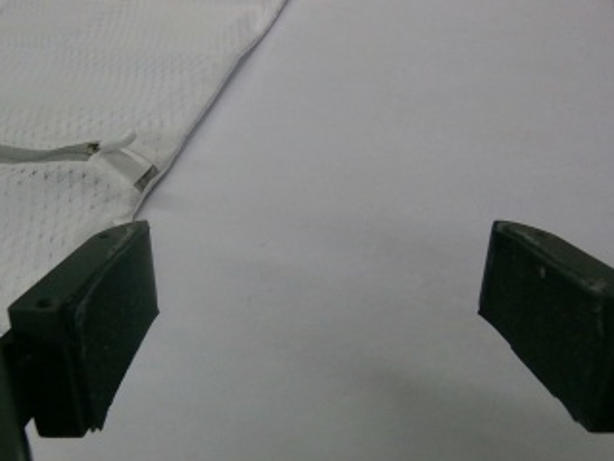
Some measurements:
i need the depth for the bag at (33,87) I'd estimate 27.9 cm.
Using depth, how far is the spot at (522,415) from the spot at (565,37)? 21.9 cm
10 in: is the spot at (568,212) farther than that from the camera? no
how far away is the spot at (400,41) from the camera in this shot Looks like 25.8 cm.
